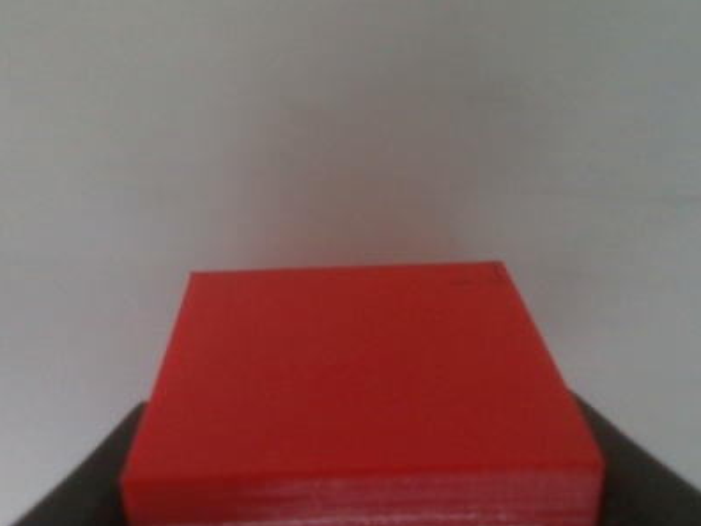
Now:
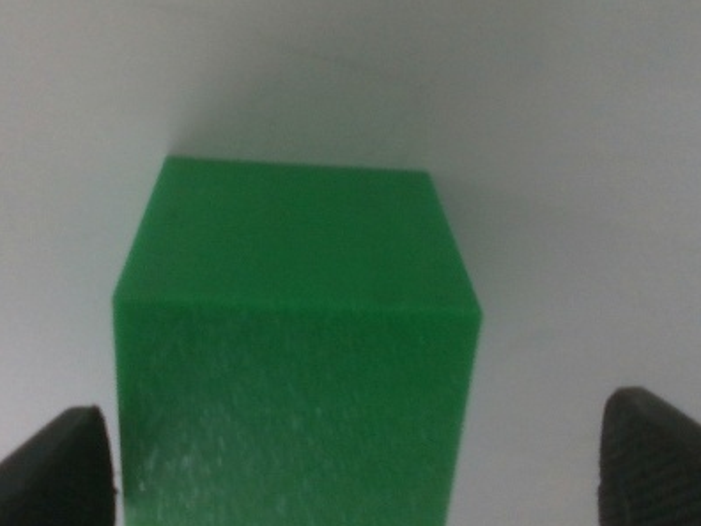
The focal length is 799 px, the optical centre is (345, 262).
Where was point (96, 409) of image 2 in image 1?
on the gripper
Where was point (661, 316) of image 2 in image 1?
out of view
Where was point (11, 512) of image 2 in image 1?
on the gripper
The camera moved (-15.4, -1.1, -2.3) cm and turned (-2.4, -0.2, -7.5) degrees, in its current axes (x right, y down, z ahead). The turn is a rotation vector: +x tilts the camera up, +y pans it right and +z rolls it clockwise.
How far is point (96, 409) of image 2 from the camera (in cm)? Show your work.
In image 1: it moves with the camera, so can't triangulate
Estimated depth: about 11.7 cm
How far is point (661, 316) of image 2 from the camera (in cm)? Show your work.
In image 1: out of view, so can't triangulate
Estimated depth: about 16.5 cm
